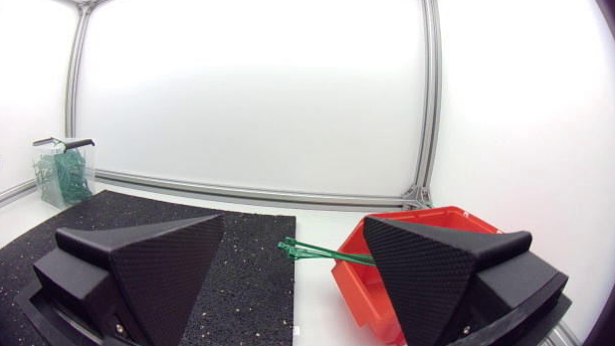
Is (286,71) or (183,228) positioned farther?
(286,71)

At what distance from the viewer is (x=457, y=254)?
46 millimetres

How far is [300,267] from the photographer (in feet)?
1.190

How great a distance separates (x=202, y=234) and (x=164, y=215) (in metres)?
0.469

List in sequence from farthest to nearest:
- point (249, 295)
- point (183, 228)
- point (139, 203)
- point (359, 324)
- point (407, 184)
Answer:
point (407, 184)
point (139, 203)
point (249, 295)
point (359, 324)
point (183, 228)

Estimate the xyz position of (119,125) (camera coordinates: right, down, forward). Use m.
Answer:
(-0.649, -0.157, 0.573)

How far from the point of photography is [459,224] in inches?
12.38

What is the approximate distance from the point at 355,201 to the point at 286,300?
1.321ft

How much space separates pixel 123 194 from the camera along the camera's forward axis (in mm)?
494

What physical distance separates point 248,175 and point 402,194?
1.541 feet

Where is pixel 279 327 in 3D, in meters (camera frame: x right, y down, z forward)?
(-0.031, 0.185, 0.222)

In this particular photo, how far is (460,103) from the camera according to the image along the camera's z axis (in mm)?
462

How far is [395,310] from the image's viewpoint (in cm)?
7.3

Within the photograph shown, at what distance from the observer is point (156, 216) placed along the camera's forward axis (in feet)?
1.402

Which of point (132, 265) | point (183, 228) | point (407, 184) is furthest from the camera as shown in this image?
point (407, 184)

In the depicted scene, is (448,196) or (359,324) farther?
(448,196)

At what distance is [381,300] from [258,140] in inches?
19.51

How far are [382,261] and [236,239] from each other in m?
0.375

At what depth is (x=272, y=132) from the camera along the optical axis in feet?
1.994

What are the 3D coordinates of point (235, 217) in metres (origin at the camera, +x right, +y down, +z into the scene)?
(-0.164, 0.103, 0.493)

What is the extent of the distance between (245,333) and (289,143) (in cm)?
49.2

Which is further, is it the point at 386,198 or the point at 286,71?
the point at 386,198

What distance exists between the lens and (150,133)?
588 mm
